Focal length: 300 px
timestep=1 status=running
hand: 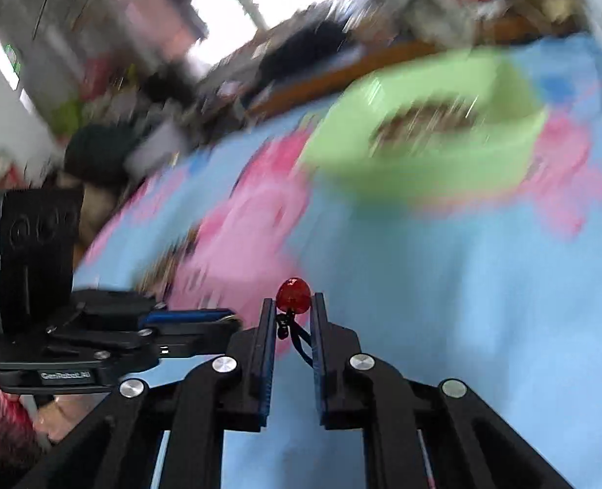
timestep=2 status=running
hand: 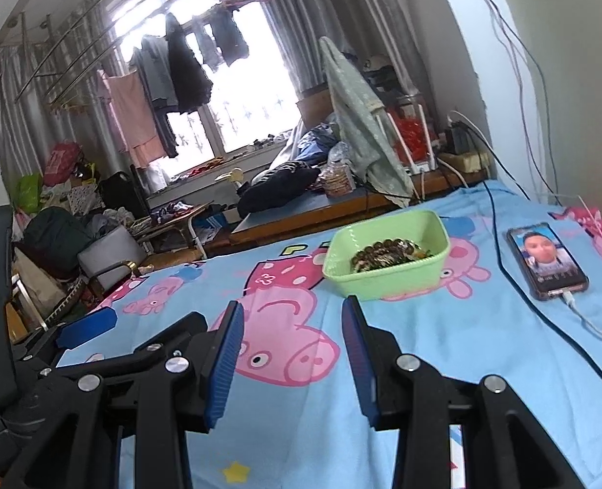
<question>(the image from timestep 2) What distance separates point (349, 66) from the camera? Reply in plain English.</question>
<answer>The distance from the camera to point (349, 66) is 59.8 cm.</answer>
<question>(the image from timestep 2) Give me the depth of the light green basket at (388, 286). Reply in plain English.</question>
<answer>Relative to the camera, the light green basket at (388, 286) sits at a depth of 36.5 cm.</answer>
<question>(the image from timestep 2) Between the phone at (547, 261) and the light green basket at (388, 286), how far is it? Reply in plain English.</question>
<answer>In the real scene, the light green basket at (388, 286) and the phone at (547, 261) are separated by 21.9 cm, point to point.</answer>
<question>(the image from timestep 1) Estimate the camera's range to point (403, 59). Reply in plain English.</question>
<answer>The z-distance from the camera to point (403, 59) is 39.9 cm.</answer>
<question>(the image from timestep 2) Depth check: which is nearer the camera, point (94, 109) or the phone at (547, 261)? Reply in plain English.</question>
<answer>Comparing point (94, 109) with the phone at (547, 261), the nearer to the camera is the phone at (547, 261).</answer>
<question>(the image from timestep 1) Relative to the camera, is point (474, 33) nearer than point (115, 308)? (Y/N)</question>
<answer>N.</answer>
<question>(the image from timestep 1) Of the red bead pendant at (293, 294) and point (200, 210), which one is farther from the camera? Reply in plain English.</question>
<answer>Out of point (200, 210) and the red bead pendant at (293, 294), the one further from the camera is point (200, 210).</answer>
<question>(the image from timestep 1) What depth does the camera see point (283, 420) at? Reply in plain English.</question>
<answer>Point (283, 420) has a depth from the camera of 14.1 cm.</answer>
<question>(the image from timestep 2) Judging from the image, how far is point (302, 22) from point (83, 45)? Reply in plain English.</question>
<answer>Taking depth into account, point (302, 22) and point (83, 45) are 194.5 cm apart.</answer>
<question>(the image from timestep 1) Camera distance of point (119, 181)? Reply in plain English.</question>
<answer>From where the picture was taken, point (119, 181) is about 164.5 cm away.</answer>
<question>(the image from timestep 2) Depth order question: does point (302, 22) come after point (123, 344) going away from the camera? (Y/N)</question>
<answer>Y.</answer>
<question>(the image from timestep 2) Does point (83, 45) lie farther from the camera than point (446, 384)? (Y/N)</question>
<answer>Y.</answer>
